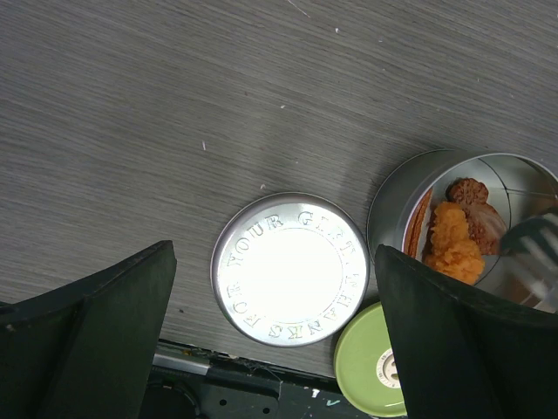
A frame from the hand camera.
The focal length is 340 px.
- left shift needed to align gripper with the steel lid located at (290, 269)? True or false?
- false
- How far forward must the end effector still travel before its fingertips draw even with the food located at (453, 244)? I need it in mm.
- Something like 72 millimeters.
- How far do I shift left or right to line up with the food located at (453, 244)? I need it in mm.
- About 143 millimeters to the right.
- Based on this wrist cam shot, is the green lid located at (375, 371) left of where the TCP is now? True or false?
- false
- Along the approach direction, how far is the steel lid located at (290, 269) past the fingertips? I need it in mm.
- Approximately 58 millimeters.
